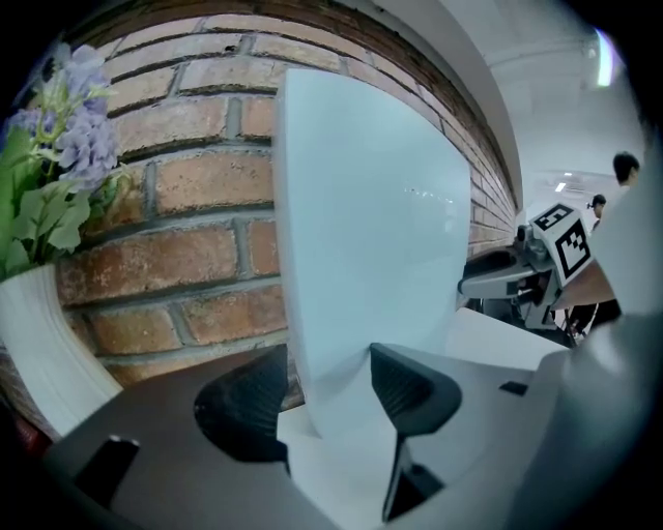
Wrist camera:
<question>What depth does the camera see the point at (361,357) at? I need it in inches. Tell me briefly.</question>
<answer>The point at (361,357) sits 3.9 inches from the camera.</answer>
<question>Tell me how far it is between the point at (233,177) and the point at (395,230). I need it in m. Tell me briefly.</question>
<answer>The straight-line distance between the point at (233,177) and the point at (395,230) is 0.131 meters.</answer>
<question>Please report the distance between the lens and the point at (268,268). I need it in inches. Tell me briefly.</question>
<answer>Seen from the camera, the point at (268,268) lies at a depth of 5.2 inches.</answer>
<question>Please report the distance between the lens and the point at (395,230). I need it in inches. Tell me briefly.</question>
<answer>The point at (395,230) has a depth from the camera of 3.9 inches.</answer>
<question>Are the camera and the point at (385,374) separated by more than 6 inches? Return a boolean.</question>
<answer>False</answer>
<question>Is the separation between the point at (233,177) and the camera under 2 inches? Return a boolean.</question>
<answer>False</answer>
